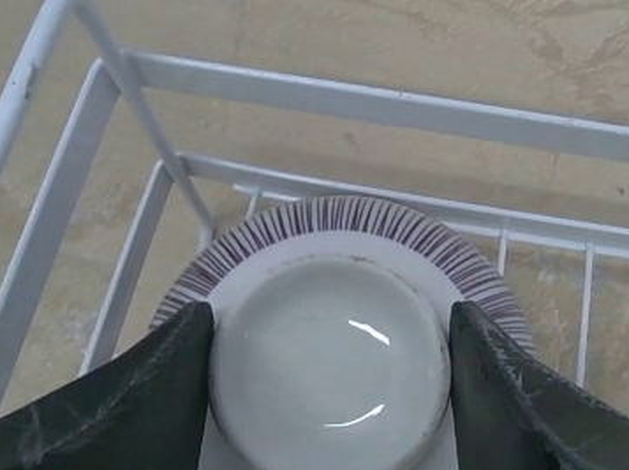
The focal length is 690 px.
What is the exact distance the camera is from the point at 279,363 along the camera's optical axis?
13.6 cm

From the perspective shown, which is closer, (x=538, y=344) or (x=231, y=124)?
(x=538, y=344)

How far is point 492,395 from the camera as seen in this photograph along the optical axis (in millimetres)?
101

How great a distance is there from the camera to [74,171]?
0.516 ft

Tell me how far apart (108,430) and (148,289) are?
0.170m

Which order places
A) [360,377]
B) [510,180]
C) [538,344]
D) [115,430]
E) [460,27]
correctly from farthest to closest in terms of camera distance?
[460,27], [510,180], [538,344], [360,377], [115,430]

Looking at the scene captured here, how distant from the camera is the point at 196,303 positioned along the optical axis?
5.70 inches

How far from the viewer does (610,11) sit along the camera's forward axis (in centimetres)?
28.1

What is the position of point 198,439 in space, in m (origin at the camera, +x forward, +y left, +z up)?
(0.133, 0.022, -0.038)

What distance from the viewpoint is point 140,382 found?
0.334ft

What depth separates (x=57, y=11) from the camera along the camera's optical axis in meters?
0.128

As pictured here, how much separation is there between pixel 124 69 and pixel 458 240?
88 mm

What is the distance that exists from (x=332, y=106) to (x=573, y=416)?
9.7 cm

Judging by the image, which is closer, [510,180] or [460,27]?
[510,180]

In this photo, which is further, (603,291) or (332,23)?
(332,23)

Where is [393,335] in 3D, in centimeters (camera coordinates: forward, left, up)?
(13.5, -1.6, -2.0)

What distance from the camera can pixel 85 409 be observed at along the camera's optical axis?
9.2 cm

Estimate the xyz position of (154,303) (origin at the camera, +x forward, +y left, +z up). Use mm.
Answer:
(252, 57, -24)

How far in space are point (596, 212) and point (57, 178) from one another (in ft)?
0.624

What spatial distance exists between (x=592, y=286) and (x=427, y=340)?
135 millimetres

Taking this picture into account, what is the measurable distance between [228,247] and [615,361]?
0.153 metres

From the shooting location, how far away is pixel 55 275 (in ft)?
0.848

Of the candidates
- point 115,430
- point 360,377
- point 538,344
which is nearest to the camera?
point 115,430
